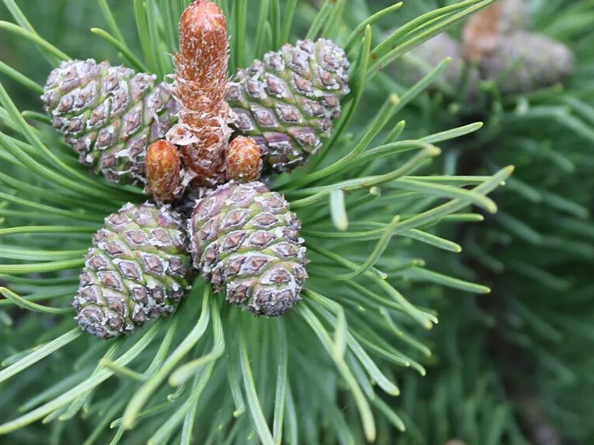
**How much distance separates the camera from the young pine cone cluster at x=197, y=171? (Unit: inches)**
~11.0 in.

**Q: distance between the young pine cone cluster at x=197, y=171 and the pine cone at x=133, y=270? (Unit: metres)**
~0.028 m.

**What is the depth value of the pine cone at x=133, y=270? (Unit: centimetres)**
~26.4 cm.

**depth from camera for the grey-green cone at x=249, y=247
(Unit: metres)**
~0.262 m.

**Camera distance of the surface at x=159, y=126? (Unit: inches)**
~10.9 in.

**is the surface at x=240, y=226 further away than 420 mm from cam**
No.

